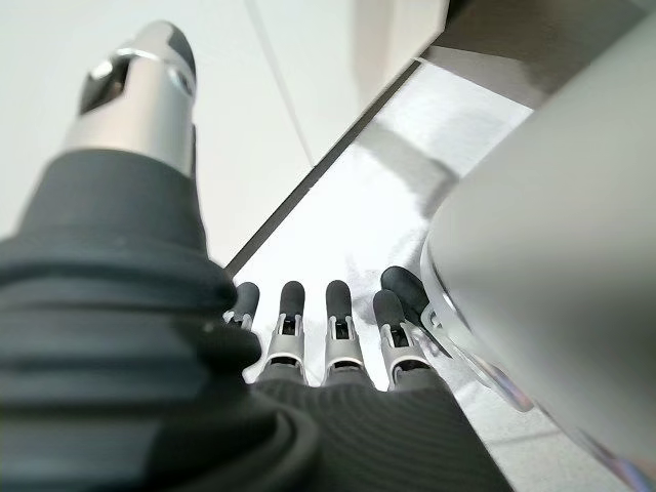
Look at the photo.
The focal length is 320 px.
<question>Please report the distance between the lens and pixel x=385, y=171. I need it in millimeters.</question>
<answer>713mm</answer>
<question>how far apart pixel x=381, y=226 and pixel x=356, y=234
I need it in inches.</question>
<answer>2in</answer>
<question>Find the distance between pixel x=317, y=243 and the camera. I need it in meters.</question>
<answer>0.69m</answer>
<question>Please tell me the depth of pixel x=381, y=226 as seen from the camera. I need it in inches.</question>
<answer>27in</answer>
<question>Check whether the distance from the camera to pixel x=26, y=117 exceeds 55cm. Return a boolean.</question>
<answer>false</answer>
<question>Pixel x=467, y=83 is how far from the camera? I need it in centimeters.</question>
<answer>75cm</answer>
